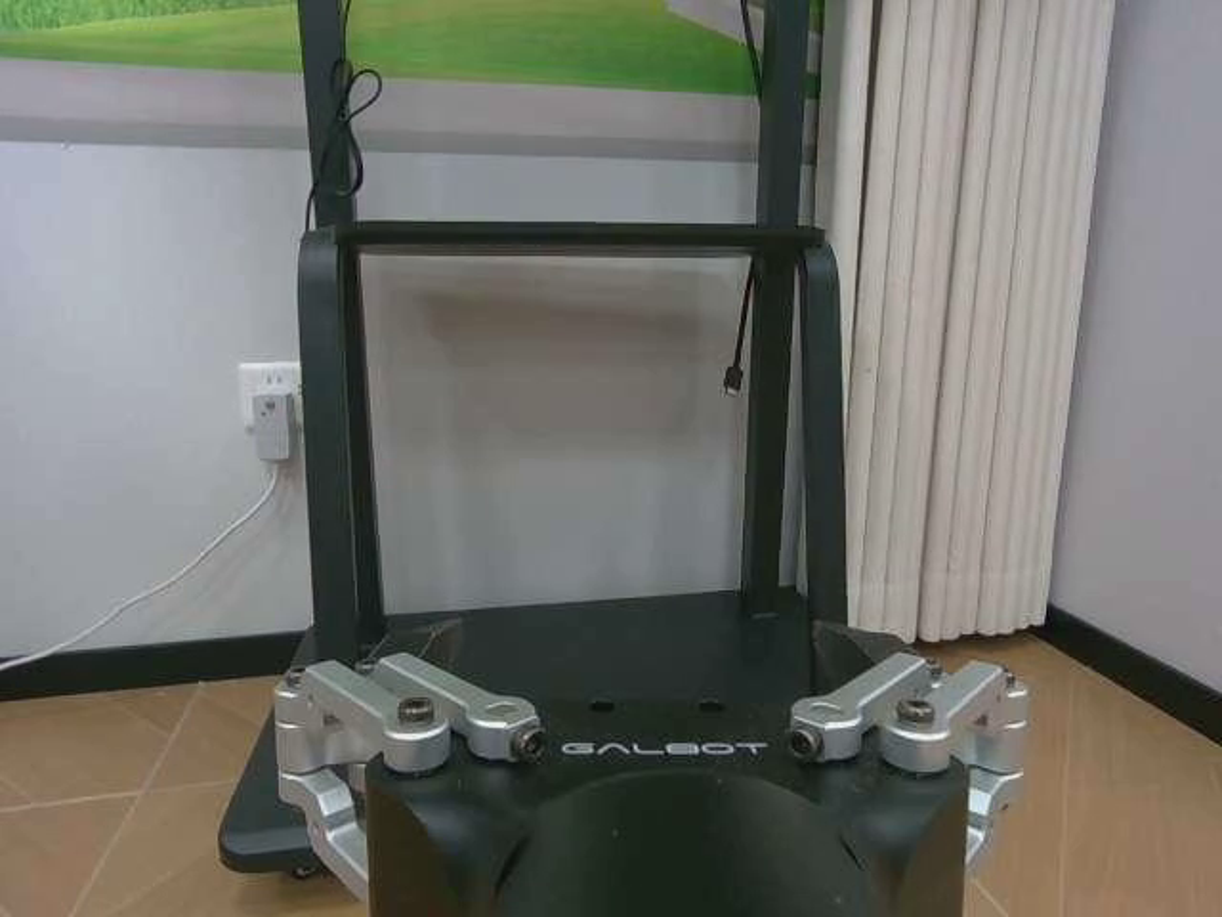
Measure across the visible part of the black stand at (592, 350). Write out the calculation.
Physical span: about 54.7 cm
Opposite edges: (303, 350), (840, 351)
Span in the image = sqrt((840 - 303)^2 + (351 - 350)^2) = 537 px
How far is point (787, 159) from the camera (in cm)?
87.6
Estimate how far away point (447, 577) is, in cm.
105.7
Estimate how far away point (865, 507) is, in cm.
99.9
